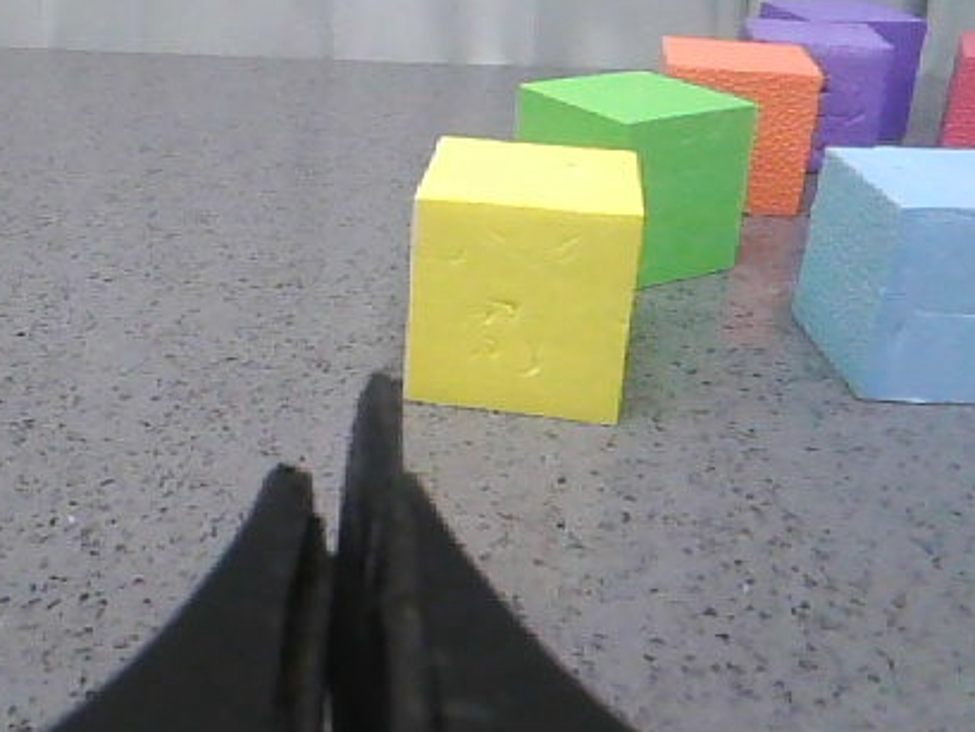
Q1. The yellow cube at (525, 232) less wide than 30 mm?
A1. Nope

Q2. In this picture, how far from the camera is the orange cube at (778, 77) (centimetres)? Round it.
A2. I'd estimate 46 cm.

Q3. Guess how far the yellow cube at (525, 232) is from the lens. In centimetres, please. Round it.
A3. I'd estimate 31 cm.

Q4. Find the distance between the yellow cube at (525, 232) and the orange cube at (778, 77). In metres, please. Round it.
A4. Estimated: 0.21 m.

